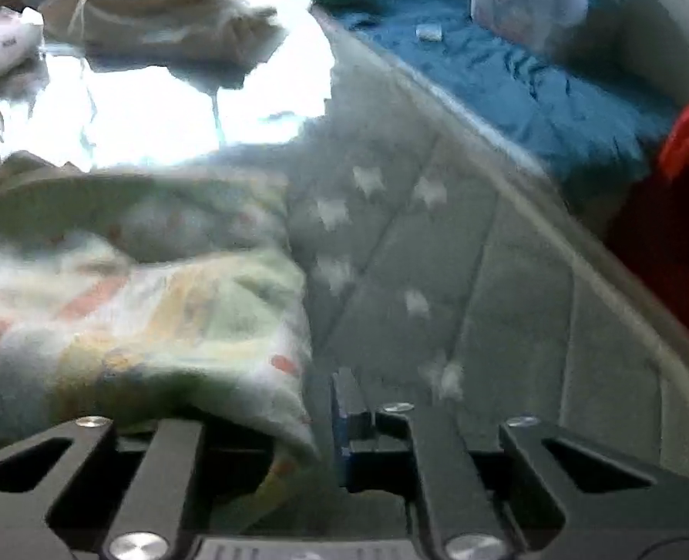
Next, the distance between the point at (327, 19) and the point at (575, 203). [centimeters] Just the number. -> 66.9
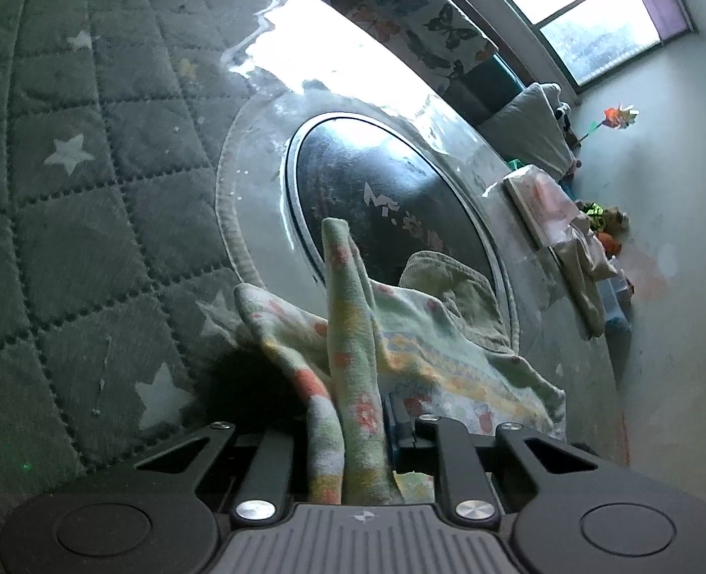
Next, the distance between the point at (552, 112) and the point at (668, 428). [centimeters] Just the number. -> 173.0
